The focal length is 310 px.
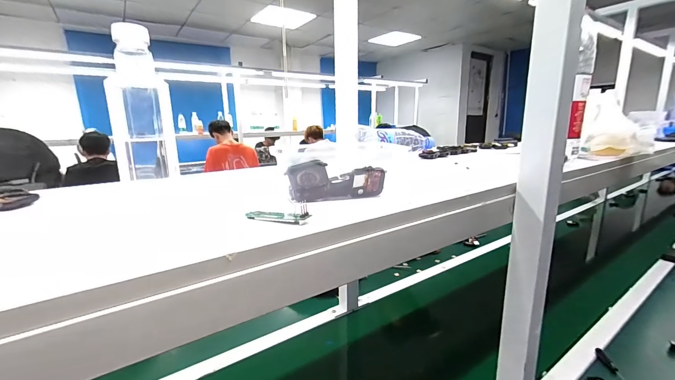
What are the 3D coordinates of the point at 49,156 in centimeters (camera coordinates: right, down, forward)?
(-66.1, -7.6, 71.8)

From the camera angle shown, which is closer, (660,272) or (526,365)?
(526,365)

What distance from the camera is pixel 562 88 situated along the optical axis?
372 mm

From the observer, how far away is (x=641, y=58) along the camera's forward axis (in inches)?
80.01

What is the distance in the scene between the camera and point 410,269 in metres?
1.092

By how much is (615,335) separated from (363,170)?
31.79 inches

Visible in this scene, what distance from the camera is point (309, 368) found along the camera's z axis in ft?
2.937

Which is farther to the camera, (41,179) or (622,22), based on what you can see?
(622,22)

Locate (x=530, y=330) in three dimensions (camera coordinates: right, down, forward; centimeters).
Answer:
(27.8, 20.3, 45.2)

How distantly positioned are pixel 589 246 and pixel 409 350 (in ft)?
5.520

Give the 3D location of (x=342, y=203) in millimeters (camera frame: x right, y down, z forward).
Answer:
(5, 15, 359)

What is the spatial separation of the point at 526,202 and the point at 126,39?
1.869ft

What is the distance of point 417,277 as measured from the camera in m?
1.037

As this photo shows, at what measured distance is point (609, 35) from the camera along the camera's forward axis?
186.3cm

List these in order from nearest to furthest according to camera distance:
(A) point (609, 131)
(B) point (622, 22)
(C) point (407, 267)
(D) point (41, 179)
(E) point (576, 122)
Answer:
1. (E) point (576, 122)
2. (D) point (41, 179)
3. (A) point (609, 131)
4. (C) point (407, 267)
5. (B) point (622, 22)

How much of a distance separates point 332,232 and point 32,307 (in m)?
0.197

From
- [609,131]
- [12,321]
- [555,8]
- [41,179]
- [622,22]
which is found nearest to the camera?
[12,321]

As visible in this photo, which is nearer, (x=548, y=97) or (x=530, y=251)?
(x=548, y=97)

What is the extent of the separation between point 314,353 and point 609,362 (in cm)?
65.6

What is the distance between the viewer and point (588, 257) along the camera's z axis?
2224 mm

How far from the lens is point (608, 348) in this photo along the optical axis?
69.6 cm

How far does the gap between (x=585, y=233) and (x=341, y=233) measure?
2.537 m

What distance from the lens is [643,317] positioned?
969 mm
